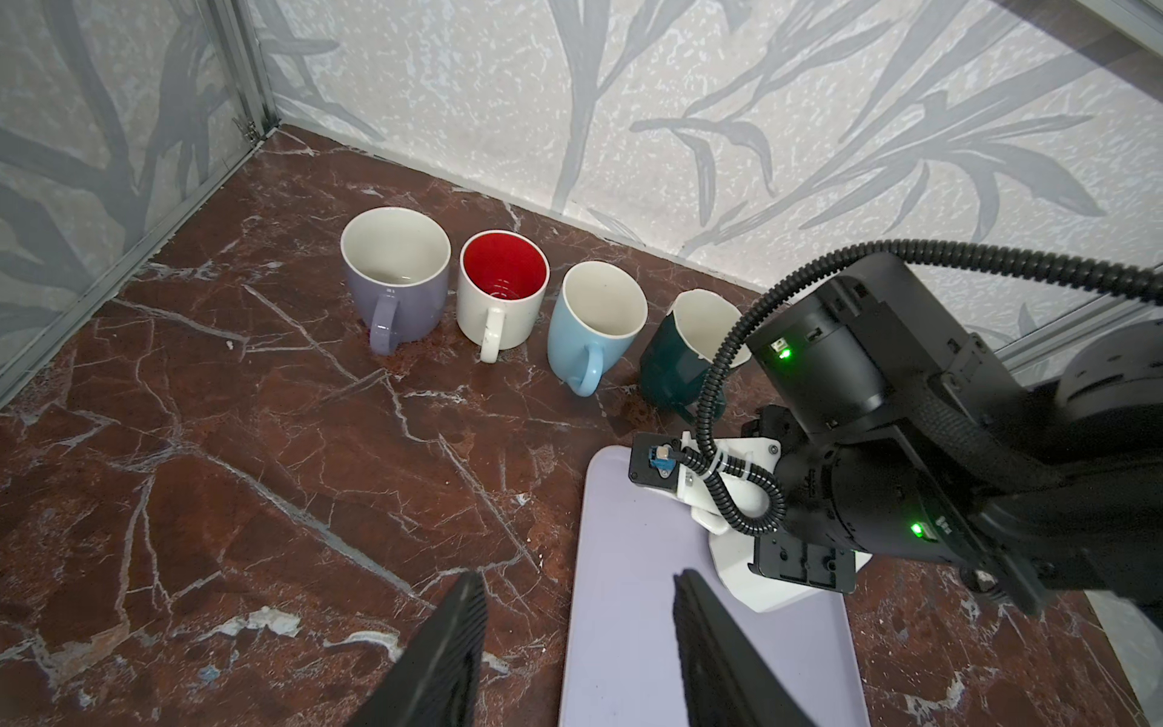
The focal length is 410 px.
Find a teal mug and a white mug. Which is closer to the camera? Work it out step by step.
Teal mug: at (676, 359), depth ≈ 37.9 cm
White mug: at (503, 261), depth ≈ 42.4 cm
Compare the depths: 37.9 < 42.4
Closer to the camera: teal mug
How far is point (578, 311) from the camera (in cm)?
42.0
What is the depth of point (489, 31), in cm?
44.1
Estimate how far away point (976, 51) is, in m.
0.413
